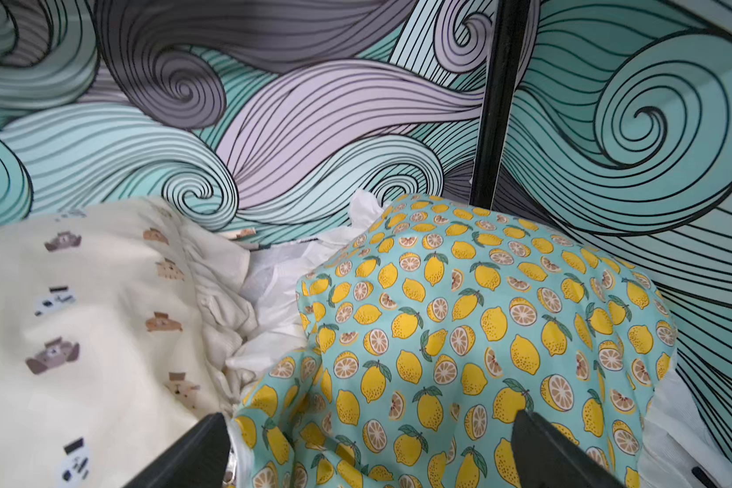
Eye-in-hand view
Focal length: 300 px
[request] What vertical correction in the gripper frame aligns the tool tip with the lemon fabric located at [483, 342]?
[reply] It's 63 millimetres down.
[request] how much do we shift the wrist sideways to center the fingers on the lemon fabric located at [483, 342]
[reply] It's 94 millimetres to the right.
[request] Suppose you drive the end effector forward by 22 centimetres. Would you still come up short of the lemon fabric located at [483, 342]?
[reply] nope
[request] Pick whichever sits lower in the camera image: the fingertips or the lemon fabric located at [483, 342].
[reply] In the camera image, the fingertips appear lower than the lemon fabric located at [483, 342].
